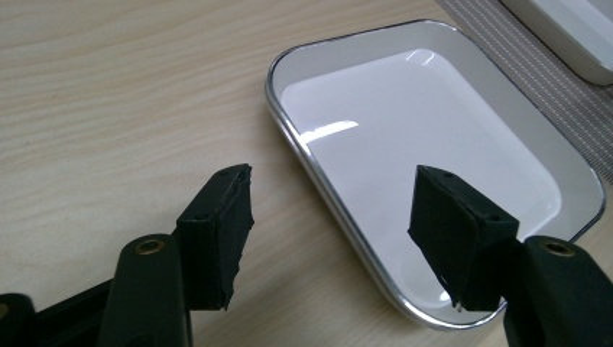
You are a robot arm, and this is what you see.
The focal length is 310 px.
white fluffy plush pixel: no white fluffy plush visible
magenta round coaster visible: 0
